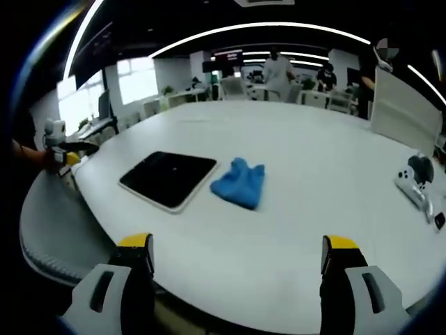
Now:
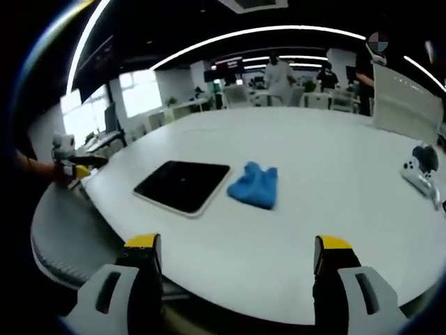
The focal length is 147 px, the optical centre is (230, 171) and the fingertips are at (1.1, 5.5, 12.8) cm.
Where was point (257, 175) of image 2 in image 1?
[243, 172]
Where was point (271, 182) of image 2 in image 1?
[257, 180]
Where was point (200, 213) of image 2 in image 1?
[182, 208]
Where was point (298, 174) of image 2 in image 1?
[287, 173]
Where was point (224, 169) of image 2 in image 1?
[210, 163]
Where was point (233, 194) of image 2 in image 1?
[216, 191]
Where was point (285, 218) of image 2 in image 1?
[268, 219]
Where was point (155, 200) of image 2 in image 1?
[139, 193]
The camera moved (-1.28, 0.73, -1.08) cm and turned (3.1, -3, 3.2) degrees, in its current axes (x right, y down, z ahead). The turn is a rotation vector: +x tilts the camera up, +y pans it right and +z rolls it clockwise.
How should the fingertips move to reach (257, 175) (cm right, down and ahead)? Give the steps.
Same point in image 1: (243, 172)
Lens distortion: small
Without the rotation = (243, 172) rotated by (-3.1, 3, -3.2) degrees = (251, 179)
Parallax in x = 251 - 257 = -6 px, too small to triangulate
Depth ≈ 27.9 cm
Right of the camera = (x - centre x) · depth / focal length = (257 - 230) · 27.9 / 147 = 5.1 cm
Down from the camera = (y - centre y) · depth / focal length = (175 - 171) · 27.9 / 147 = 0.8 cm
Offset = (right, down, depth) - fingertips = (5.1, 0.8, 27.9) - (1.1, 5.5, 12.8) = (4.0, -4.7, 15.1) cm
Between the fingers? no
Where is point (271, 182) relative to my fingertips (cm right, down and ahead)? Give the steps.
Same point in image 1: (257, 180)
Lens distortion: small
Without the rotation = (257, 180) rotated by (-3.1, 3, -3.2) degrees = (266, 186)
Parallax in x = 266 - 271 = -5 px, too small to triangulate
Depth ≈ 26.5 cm
Right of the camera ≈ 7.5 cm
Down from the camera ≈ 2.1 cm
Offset = (right, down, depth) - fingertips = (7.5, 2.1, 26.5) - (1.1, 5.5, 12.8) = (6.4, -3.4, 13.7) cm
Between the fingers? no
